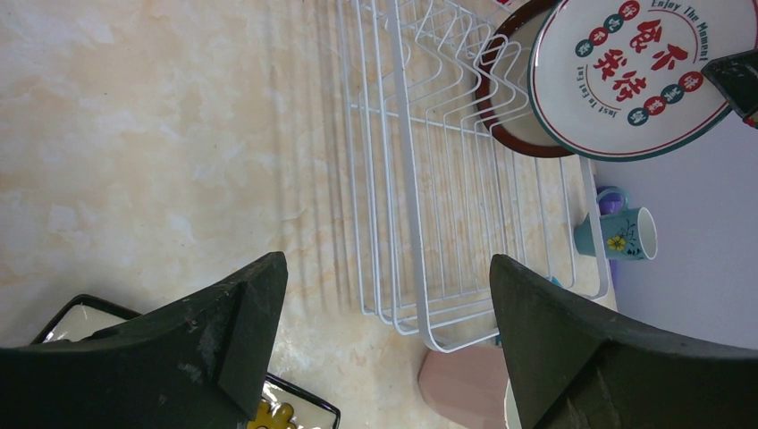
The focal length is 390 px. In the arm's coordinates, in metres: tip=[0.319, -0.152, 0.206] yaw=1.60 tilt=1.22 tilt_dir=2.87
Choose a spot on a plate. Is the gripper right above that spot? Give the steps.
Plate: at (625, 98)
Where the gripper would land: (229, 287)
Offset right in the image ≈ 0.320 m
Offset up in the image ≈ 0.196 m
Image right, in the arm's axes = (cos(yaw), sin(yaw)) = (cos(1.60), sin(1.60)) = (-0.029, 1.000)
Image up, in the arm's axes = (-sin(yaw), cos(yaw)) = (-1.000, -0.029)
Move = offset right · image right + offset up · image up = 0.320 · (-0.029, 1.000) + 0.196 · (-1.000, -0.029) = (-0.205, 0.314) m
Goal = tip + move = (0.319, -0.152) + (-0.205, 0.314) = (0.114, 0.162) m
Length of the move = √((-0.205)² + 0.314²) = 0.375 m
Lined up (within 0.02 m)? 0.375 ≥ 0.02, so no
